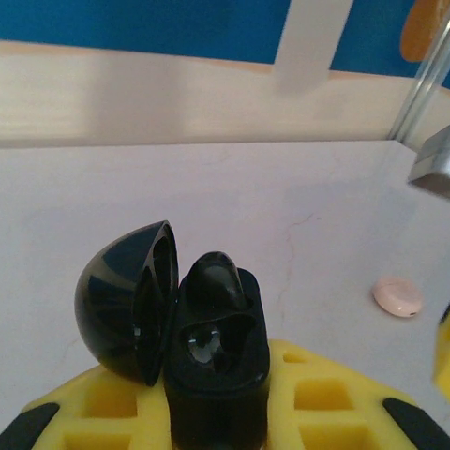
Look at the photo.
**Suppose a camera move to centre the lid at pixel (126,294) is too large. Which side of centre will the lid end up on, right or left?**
right

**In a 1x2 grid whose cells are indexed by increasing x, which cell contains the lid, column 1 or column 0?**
column 0

